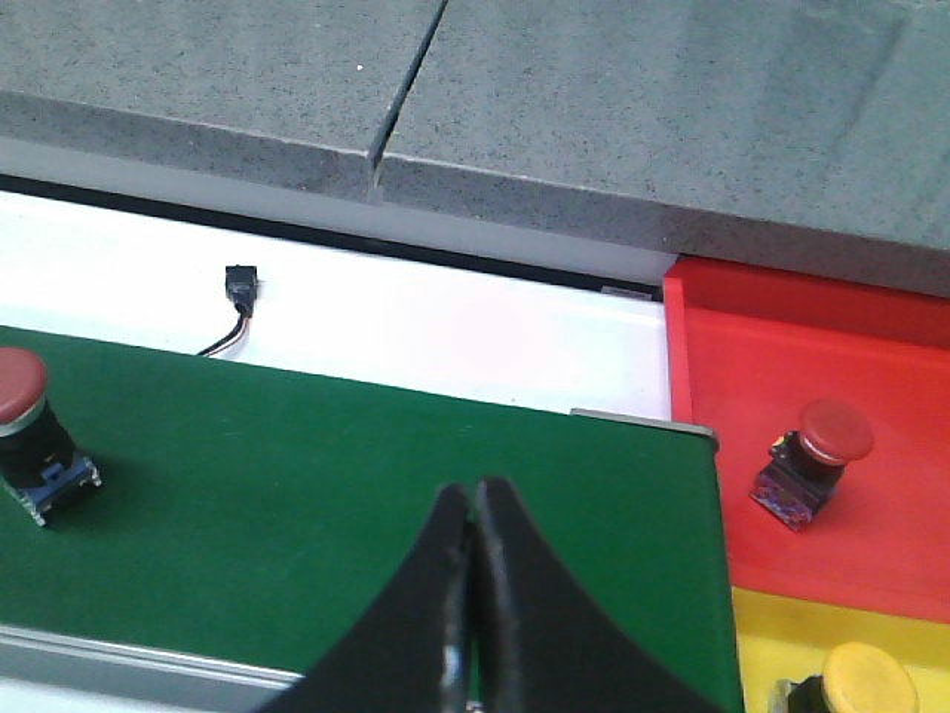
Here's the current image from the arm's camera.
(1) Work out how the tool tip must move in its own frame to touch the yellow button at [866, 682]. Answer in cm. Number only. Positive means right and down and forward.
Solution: (+15.6, +16.4, +13.4)
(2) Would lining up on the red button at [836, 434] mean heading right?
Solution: Yep.
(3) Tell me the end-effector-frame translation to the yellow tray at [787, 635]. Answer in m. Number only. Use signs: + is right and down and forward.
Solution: (+0.159, +0.205, +0.206)
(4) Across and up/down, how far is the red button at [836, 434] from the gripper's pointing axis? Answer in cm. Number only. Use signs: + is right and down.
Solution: (+18.5, +11.0)
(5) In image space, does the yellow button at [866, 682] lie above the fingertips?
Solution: Nope.
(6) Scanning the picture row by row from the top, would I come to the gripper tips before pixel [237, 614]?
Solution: Yep.
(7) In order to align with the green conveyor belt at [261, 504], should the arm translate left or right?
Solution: left
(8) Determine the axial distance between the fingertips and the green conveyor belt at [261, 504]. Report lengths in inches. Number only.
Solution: 7.5
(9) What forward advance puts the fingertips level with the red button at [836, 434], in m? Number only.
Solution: 0.245
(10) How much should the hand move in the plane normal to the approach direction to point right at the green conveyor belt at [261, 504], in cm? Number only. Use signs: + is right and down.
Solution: (-10.0, +11.8)
